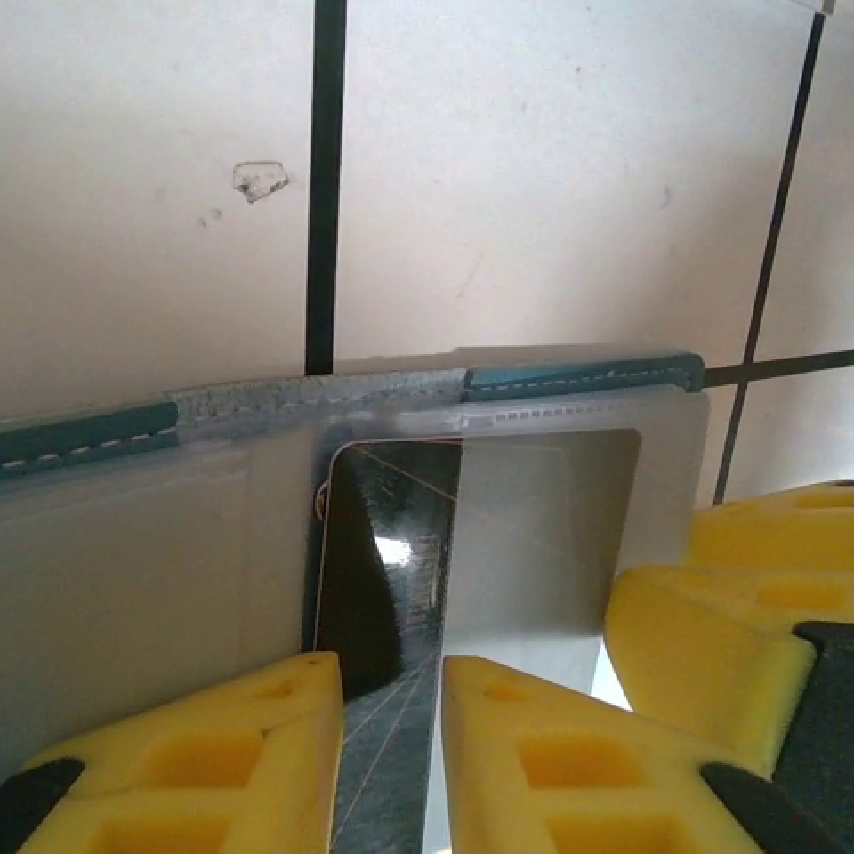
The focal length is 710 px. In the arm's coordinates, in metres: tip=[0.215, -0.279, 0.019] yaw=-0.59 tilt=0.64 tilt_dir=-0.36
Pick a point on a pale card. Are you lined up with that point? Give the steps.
Pale card: at (541, 507)
Where the gripper would land if it went straight down: (383, 681)
Error right in the picture ≈ 0.029 m
Error up in the picture ≈ 0.018 m
Picture right, in the arm's axes = (cos(yaw), sin(yaw)) = (cos(-0.59), sin(-0.59)) = (0.831, -0.556)
Picture up, in the arm's axes = (-sin(yaw), cos(yaw)) = (0.556, 0.831)
Move = error right × picture right + error up × picture up = 0.029 × (0.831, -0.556) + 0.018 × (0.556, 0.831) = (0.034, -0.001) m
Goal = tip + move = (0.215, -0.279) + (0.034, -0.001) = (0.249, -0.280) m
Distance to move = √(0.034² + (-0.001)²) = 0.034 m
Lined up (within 0.02 m)? 0.034 ≥ 0.02, so no
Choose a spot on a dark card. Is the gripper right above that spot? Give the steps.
Dark card: at (388, 570)
Where the gripper would land if it went straight down: (383, 681)
Error right in the picture ≈ 0.002 m
Error up in the picture ≈ 0.016 m
Picture right, in the arm's axes = (cos(yaw), sin(yaw)) = (cos(-0.59), sin(-0.59)) = (0.831, -0.556)
Picture up, in the arm's axes = (-sin(yaw), cos(yaw)) = (0.556, 0.831)
Move = error right × picture right + error up × picture up = 0.002 × (0.831, -0.556) + 0.016 × (0.556, 0.831) = (0.011, 0.012) m
Goal = tip + move = (0.215, -0.279) + (0.011, 0.012) = (0.226, -0.267) m
Distance to move = √(0.011² + 0.012²) = 0.016 m
Lined up (within 0.02 m)? 0.016 < 0.02, so yes
